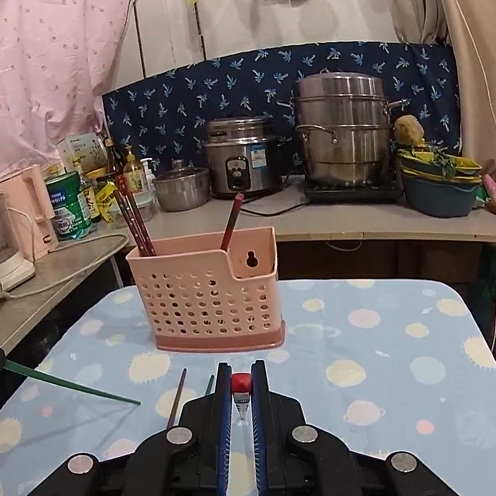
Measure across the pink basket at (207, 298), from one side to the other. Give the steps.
Physical span ≈ 16.0 cm
Edges: (199, 234), (212, 351)
Apparent span = √((212 - 199)² + (351 - 234)²) = 118 px
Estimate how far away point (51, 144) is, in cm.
94.7
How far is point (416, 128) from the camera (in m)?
0.779
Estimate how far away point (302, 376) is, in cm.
36.5
